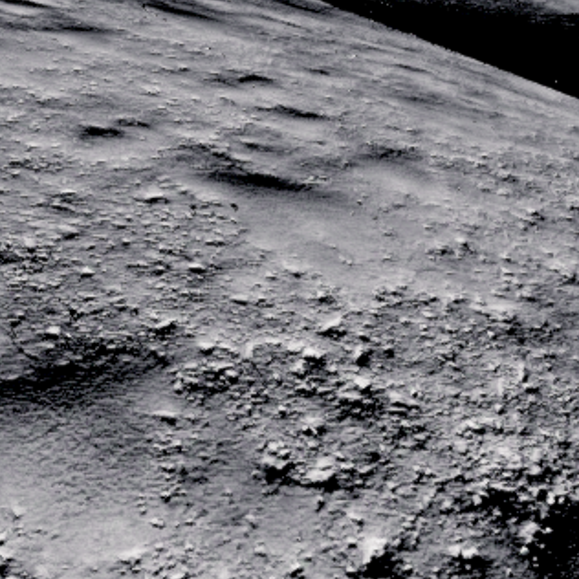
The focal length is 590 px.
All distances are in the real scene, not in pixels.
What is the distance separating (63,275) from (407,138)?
14.6 feet

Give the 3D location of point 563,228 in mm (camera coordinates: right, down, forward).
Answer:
(2460, -574, 5350)

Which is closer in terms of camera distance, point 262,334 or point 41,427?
point 41,427

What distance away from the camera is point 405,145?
619 centimetres

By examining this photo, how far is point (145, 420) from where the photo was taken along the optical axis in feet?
8.20

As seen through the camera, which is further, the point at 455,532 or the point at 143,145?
the point at 143,145

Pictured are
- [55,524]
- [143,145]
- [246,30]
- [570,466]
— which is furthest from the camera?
[246,30]

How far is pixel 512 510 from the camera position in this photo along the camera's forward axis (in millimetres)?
2619

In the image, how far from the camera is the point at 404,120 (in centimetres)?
694

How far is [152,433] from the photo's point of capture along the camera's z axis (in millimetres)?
2459

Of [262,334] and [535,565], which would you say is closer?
[535,565]

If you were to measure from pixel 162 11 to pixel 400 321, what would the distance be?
23.9ft

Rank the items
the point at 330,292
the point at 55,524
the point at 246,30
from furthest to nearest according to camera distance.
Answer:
the point at 246,30, the point at 330,292, the point at 55,524

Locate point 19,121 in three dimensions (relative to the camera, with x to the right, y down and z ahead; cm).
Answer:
(-214, -133, 445)

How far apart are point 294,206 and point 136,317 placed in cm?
182

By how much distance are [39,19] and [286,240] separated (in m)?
5.13

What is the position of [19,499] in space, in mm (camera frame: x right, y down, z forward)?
(-953, 729, 2097)

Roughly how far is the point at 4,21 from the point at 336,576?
6.88m

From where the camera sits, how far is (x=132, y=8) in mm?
8389

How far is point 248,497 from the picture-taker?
7.68 feet

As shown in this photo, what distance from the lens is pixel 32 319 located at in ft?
9.17

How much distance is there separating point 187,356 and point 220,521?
858 millimetres

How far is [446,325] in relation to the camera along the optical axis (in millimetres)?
3623
